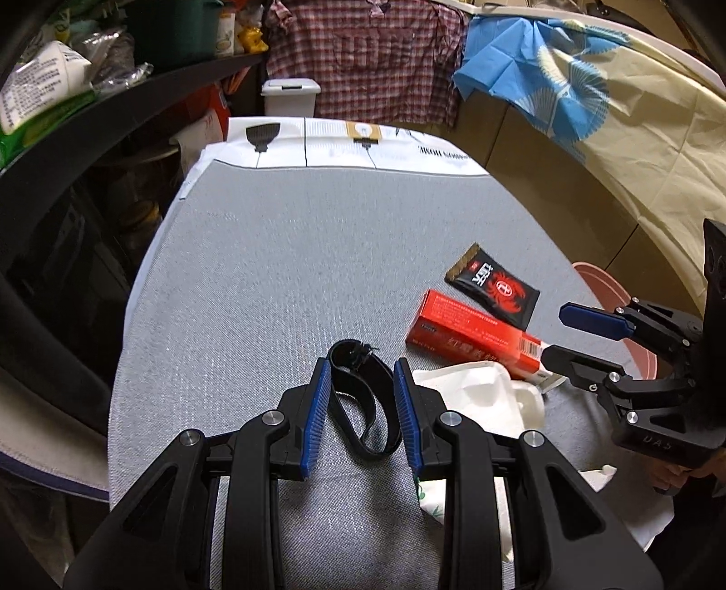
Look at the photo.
Q1. In terms of depth, which comes first from the camera: point (340, 83) or point (453, 152)?
A1. point (453, 152)

Q2. So how far away from us is point (182, 297) in this picture?
A2. 17.0 cm

Q3. does point (268, 460) exceed 8 cm in distance from the camera
Return a boolean.
A3. false

Q4. Under 70 cm from the camera, point (268, 120)? Return a boolean.
A4. true

